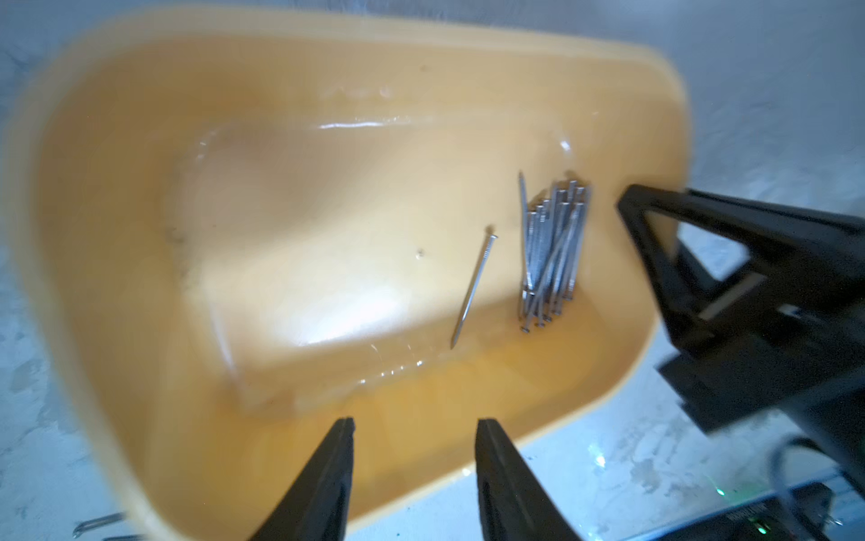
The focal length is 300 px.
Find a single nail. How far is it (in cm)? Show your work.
Position in the image: (473, 291)
Edges: (450, 345), (493, 234)
Size in pixels = √((493 − 450)² + (345 − 234)²) = 119 px
True size ≈ 7.6 cm
Depth = focal length × true size ÷ size in pixels = 300 × 7.6 ÷ 119 = 19.2 cm
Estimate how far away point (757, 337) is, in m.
0.109
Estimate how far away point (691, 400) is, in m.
0.129
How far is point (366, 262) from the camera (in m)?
0.179
